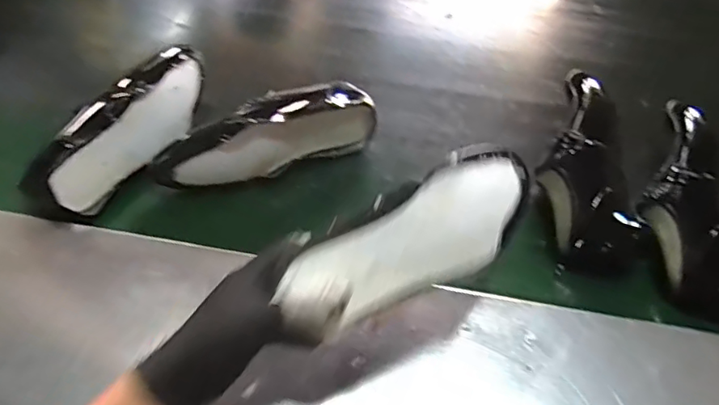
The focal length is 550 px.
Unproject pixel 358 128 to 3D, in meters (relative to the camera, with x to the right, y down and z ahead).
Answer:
(0.000, -0.093, 0.679)

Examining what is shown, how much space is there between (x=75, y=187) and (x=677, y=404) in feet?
2.083

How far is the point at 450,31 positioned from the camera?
86.0 centimetres

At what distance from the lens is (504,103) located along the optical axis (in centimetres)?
76.1

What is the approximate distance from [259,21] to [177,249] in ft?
3.936

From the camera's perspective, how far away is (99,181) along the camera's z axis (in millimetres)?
625

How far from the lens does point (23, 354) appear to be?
519mm

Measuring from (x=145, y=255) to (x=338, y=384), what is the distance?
24.7cm

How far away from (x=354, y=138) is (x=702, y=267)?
1.350ft

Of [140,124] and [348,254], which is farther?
[140,124]

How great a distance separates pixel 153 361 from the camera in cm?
38.3

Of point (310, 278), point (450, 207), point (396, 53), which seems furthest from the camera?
point (396, 53)

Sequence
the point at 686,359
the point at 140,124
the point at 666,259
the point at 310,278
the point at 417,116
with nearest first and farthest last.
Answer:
the point at 310,278 < the point at 686,359 < the point at 666,259 < the point at 140,124 < the point at 417,116

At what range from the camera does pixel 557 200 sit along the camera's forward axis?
2.003ft

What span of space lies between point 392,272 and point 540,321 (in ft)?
0.632

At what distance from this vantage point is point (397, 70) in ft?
2.640

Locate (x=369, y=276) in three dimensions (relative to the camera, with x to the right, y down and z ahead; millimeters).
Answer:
(8, 57, 427)

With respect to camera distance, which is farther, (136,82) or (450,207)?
(136,82)

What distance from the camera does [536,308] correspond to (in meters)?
0.538

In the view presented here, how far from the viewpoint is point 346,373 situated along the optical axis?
50.2 centimetres

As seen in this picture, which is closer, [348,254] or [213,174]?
[348,254]

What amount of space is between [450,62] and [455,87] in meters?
0.054

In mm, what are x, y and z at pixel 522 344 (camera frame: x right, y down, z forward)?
(155, 135, 519)
